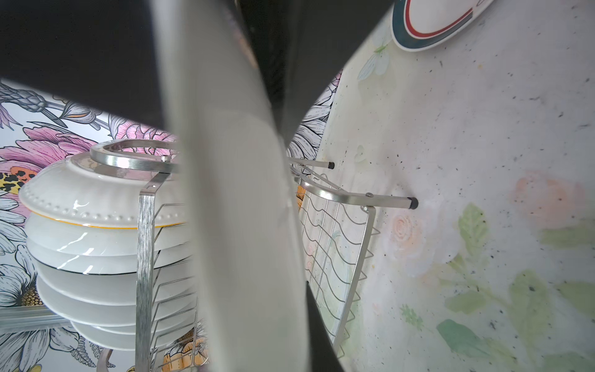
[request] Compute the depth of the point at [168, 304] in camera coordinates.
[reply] around 25.5 cm
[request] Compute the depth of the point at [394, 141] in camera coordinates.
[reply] around 34.4 cm
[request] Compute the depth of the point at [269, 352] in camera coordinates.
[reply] around 6.1 cm
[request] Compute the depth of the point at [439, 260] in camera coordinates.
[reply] around 26.1 cm
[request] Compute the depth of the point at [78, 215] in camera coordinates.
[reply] around 19.4 cm
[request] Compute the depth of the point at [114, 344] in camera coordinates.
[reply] around 23.9 cm
